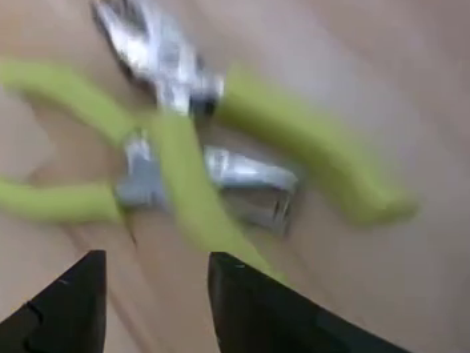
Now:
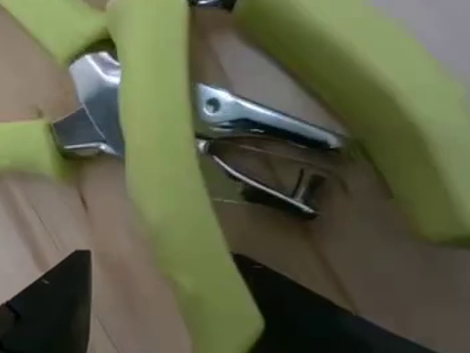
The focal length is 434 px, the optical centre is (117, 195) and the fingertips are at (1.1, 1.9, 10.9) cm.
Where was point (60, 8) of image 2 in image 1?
[115, 116]
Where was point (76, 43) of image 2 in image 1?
[127, 136]
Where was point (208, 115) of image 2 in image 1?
[215, 173]
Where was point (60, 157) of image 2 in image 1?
[119, 207]
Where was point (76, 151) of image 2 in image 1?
[130, 202]
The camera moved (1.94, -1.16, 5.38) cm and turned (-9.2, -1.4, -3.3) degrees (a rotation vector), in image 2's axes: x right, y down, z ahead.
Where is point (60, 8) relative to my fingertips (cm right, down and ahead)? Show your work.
Match in image 1: (115, 116)
Lens distortion: small
Corrected for the turn = (115, 116) rotated by (9.2, 1.4, 3.3) degrees = (133, 41)
Shift in x = 133 − 60 = 73 px
Pixels from centre = 133 − 117 = 16 px
Depth = (focal length × move right − pixels from centre × move ahead) ÷ shift = (434 × 1.94 − 16 × 5.38) ÷ 73 = (841.96 − 86.08) ÷ 73 = 755.88 ÷ 73 = 10.4 cm
Right of the camera = (x − centre x) × depth ÷ focal length = (60 − 117) × 10.4 ÷ 434 = -1.4 cm
Down from the camera = (y − centre y) × depth ÷ focal length = (8 − 195) × 10.4 ÷ 434 = -4.5 cm
Offset = (right, down, depth) − fingertips = (-1.4, -4.5, 10.4) − (1.1, 1.9, 10.9) = (-2.5, -6.4, -0.5) cm
Between the fingers? no
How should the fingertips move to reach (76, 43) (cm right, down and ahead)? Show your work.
Match in image 1: (127, 136)
Lens distortion: small
Corrected for the turn = (127, 136) rotated by (9.2, 1.4, 3.3) degrees = (144, 64)
Shift in x = 144 − 76 = 68 px
Pixels from centre = 144 − 117 = 27 px
Depth = (focal length × move right − pixels from centre × move ahead) ÷ shift = (434 × 1.94 − 27 × 5.38) ÷ 68 = (841.96 − 145.26) ÷ 68 = 696.7 ÷ 68 = 10.2 cm
Right of the camera = (x − centre x) × depth ÷ focal length = (76 − 117) × 10.2 ÷ 434 = -1.0 cm
Down from the camera = (y − centre y) × depth ÷ focal length = (43 − 195) × 10.2 ÷ 434 = -3.6 cm
Offset = (right, down, depth) − fingertips = (-1.0, -3.6, 10.2) − (1.1, 1.9, 10.9) = (-2.1, -5.5, -0.7) cm
Between the fingers? no
